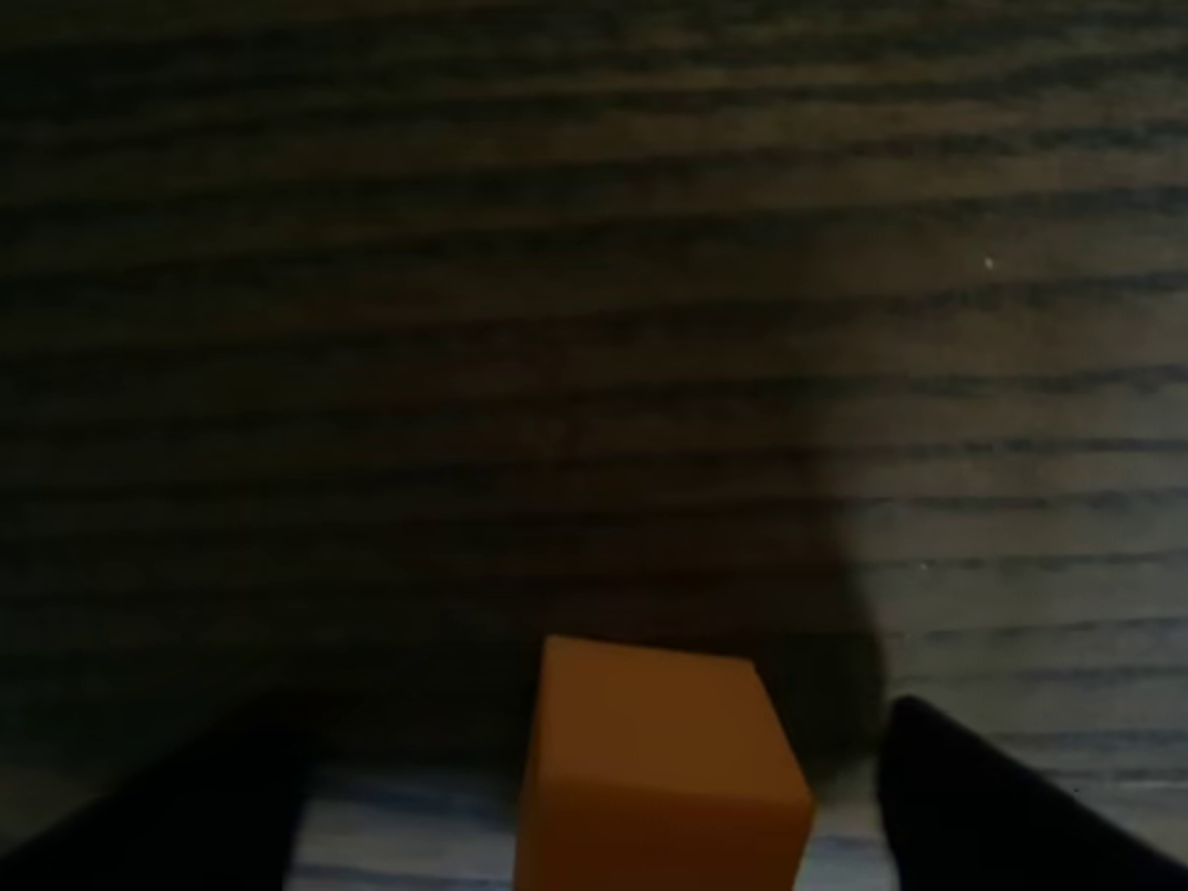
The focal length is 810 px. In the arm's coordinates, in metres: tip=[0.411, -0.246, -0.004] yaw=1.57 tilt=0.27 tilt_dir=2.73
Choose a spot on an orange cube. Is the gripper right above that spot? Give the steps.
Orange cube: pixel (667, 800)
Where the gripper would land: (581, 722)
Gap right in the image: about 0.006 m
Gap up in the image: about 0.010 m (measured in the arm's xy plane; from this camera angle, the point appears below the landing spot)
Image right, in the arm's axes = (cos(yaw), sin(yaw)) = (cos(1.57), sin(1.57)) = (0.001, 1.000)
Image up, in the arm's axes = (-sin(yaw), cos(yaw)) = (-1.000, 0.001)
Move = gap right * image right + gap up * image up = 0.006 * (0.001, 1.000) + 0.010 * (-1.000, 0.001) = (-0.010, 0.006) m
Goal = tip + move = (0.411, -0.246) + (-0.010, 0.006) = (0.401, -0.240) m
Distance to move = sqrt((-0.010)^2 + 0.006^2) = 0.012 m
Lined up (within 0.02 m)? 0.012 < 0.02, so yes
